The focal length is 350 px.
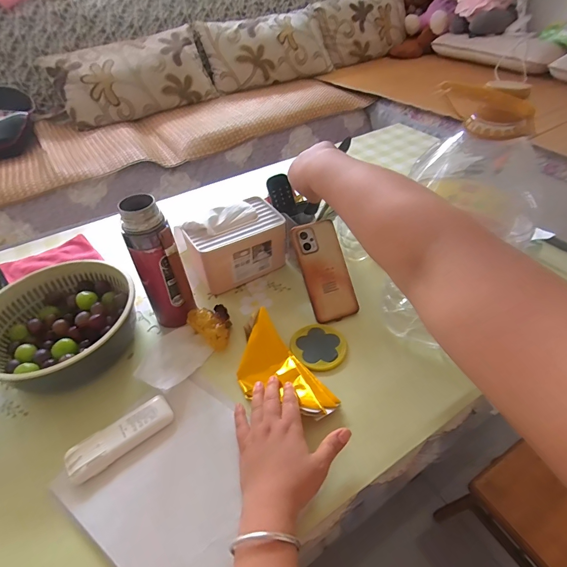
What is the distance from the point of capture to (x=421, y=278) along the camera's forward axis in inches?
11.46

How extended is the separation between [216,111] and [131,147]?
46.7cm

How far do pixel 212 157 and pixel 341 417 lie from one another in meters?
1.15

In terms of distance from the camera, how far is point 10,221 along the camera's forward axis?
3.602 ft

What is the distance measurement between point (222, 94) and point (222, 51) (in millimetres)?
189

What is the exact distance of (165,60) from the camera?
58.87 inches

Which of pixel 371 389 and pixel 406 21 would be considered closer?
pixel 371 389

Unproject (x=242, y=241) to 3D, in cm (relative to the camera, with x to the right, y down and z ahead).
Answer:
(-6.9, -7.1, 59.7)

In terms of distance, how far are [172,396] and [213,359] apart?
79 millimetres

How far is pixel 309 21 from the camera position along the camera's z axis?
1.85 meters

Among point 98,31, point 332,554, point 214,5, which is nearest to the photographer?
point 332,554

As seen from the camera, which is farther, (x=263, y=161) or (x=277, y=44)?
(x=277, y=44)

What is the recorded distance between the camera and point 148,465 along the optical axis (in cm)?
41.8

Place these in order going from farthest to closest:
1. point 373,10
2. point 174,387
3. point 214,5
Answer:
point 373,10
point 214,5
point 174,387

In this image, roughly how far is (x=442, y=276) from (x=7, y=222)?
4.239ft

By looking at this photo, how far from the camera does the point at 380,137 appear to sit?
3.710 ft

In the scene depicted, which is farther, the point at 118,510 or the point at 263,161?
the point at 263,161

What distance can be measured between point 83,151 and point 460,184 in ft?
4.16

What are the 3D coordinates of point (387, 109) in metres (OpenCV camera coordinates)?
(0.460, -0.767, 1.554)

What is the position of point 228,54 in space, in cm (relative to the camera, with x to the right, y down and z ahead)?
(-25.8, -108.4, 166.9)

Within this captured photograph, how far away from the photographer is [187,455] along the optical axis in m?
0.43

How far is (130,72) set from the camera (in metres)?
1.48

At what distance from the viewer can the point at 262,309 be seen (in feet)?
1.79
